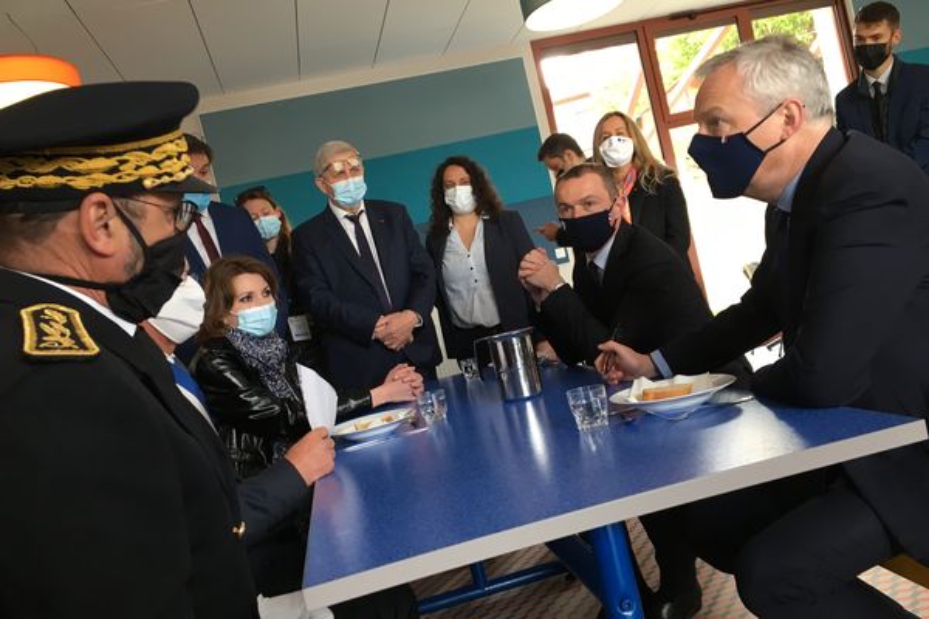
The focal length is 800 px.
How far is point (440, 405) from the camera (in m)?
1.995
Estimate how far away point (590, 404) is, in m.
1.501
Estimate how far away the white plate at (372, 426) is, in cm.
196.6
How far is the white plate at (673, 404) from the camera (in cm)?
144.5
